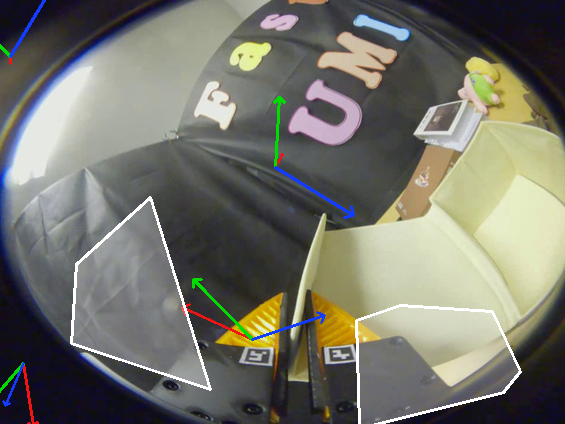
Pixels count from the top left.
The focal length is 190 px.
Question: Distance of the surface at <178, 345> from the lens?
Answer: 13.1 inches.

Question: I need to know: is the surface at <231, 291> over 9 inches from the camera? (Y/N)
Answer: Y.

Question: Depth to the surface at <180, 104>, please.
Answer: 36.5 inches.

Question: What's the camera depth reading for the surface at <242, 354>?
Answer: 2.4 inches.

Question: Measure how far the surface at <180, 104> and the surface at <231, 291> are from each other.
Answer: 49.2 inches.

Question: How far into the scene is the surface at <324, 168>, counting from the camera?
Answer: 34.3 inches.

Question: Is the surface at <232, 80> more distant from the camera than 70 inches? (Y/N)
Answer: N.

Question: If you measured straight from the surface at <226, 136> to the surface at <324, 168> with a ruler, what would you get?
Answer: 21.8 inches.

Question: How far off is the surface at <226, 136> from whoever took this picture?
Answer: 37.0 inches.

